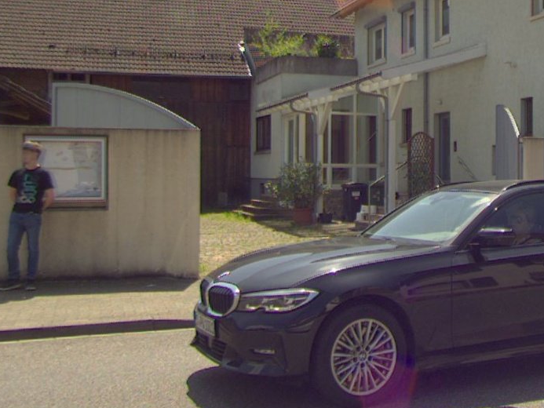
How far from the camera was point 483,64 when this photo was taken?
17478 millimetres

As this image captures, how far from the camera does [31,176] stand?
9.96 meters

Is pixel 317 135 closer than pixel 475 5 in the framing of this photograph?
No

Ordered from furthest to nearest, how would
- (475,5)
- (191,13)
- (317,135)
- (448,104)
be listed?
(191,13) > (317,135) > (448,104) > (475,5)

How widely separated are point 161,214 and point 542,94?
8.54 metres

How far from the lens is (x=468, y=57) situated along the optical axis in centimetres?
1819

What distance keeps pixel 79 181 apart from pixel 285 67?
50.4 ft

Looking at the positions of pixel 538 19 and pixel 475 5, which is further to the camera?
pixel 475 5

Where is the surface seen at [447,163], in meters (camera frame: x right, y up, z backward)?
(4.48, 0.98, -19.33)

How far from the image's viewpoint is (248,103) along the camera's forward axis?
29.4 metres

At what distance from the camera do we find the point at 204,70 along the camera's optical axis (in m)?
28.9

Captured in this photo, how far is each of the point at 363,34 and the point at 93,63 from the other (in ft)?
32.2

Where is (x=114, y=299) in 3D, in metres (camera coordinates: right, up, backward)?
(-1.73, -1.03, -9.28)

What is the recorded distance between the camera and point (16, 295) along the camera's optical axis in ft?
31.5

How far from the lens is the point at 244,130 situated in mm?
29847

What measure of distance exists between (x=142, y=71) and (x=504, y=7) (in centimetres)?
1518

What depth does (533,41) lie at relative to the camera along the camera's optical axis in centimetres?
1546

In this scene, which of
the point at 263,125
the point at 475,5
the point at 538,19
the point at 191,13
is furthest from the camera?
the point at 191,13

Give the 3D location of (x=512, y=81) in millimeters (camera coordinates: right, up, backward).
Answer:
(5275, 2575, -16299)

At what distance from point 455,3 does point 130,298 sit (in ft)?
41.8

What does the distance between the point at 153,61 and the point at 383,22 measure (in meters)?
9.52

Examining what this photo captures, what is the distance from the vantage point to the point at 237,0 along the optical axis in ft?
113

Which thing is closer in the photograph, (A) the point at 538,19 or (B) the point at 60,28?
(A) the point at 538,19
